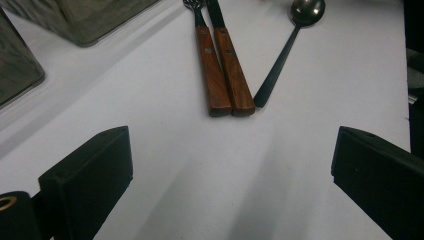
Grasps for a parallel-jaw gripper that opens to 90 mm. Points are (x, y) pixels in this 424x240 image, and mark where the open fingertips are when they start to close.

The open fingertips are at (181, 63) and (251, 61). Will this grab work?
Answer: Yes

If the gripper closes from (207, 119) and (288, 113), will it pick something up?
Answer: No

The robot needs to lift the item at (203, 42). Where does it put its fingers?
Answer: [[187, 69], [249, 68]]

